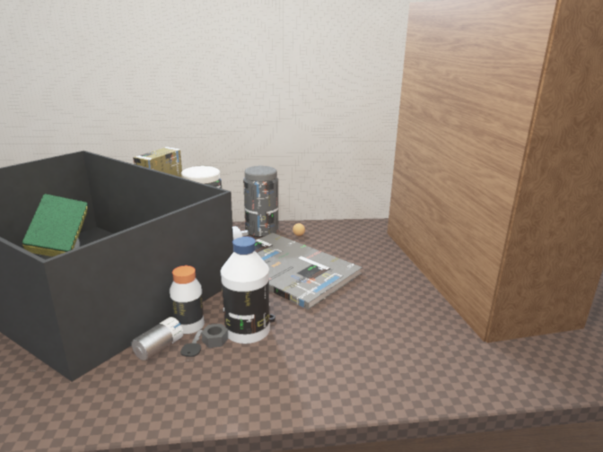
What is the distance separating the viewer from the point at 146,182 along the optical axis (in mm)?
869

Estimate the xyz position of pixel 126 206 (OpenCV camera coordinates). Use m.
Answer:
(-0.345, -0.038, 0.934)

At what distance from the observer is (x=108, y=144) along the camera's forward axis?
4.168 feet

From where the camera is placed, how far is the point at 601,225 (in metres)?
0.626

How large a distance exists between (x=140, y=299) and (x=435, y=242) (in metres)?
0.485

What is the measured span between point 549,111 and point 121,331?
61.7 centimetres

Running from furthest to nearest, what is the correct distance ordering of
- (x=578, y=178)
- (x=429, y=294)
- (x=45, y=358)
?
(x=429, y=294) > (x=45, y=358) > (x=578, y=178)

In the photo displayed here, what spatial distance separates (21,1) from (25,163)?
503 millimetres

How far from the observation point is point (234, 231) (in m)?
0.919

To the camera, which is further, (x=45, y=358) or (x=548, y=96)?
(x=45, y=358)

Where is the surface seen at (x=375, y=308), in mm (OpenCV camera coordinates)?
(122, 134, 753)

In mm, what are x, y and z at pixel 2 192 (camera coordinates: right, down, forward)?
(-531, -60, 854)

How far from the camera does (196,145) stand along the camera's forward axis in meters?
1.292

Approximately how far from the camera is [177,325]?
25.99 inches

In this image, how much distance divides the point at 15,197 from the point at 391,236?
2.397 ft

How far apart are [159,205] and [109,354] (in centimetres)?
31.5

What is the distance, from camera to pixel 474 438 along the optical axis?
135.1 centimetres

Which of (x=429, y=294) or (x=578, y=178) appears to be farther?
(x=429, y=294)

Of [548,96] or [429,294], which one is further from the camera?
[429,294]

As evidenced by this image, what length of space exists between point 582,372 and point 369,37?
94.5cm

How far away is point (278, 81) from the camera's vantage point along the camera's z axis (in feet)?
4.071

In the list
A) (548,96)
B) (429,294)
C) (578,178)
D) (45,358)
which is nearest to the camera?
(548,96)

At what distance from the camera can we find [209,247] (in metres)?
0.746
